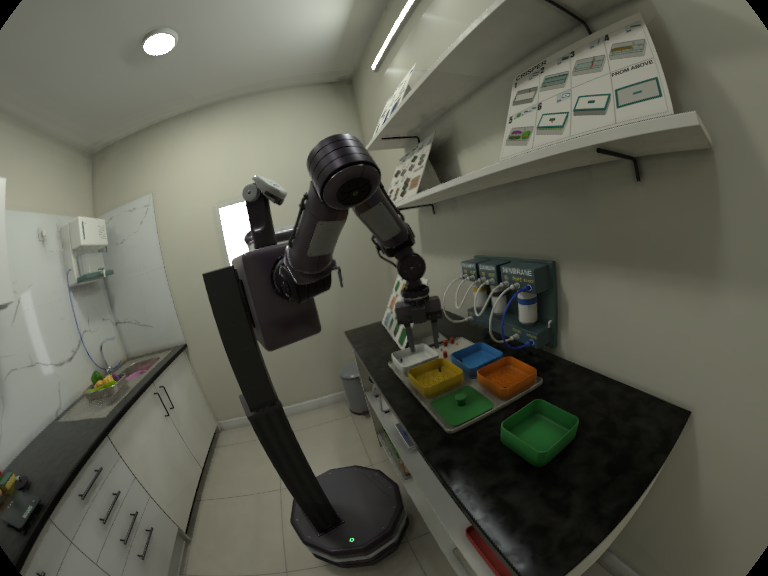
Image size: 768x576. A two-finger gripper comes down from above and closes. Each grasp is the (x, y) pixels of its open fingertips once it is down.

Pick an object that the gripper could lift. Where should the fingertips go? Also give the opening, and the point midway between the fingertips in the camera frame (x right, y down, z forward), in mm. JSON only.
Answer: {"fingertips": [[547, 446], [575, 447]], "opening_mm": 61, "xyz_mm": [355, 319, 415]}

